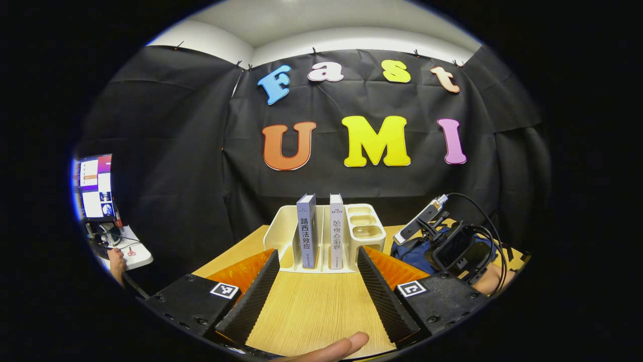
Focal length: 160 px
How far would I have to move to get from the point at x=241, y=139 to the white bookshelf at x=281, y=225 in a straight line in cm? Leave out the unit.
58.4

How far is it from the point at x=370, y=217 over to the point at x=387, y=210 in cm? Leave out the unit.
29.9

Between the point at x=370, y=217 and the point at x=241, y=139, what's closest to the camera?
point at x=370, y=217

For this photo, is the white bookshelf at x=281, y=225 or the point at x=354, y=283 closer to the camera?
point at x=354, y=283

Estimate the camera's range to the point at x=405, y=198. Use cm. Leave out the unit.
67.9

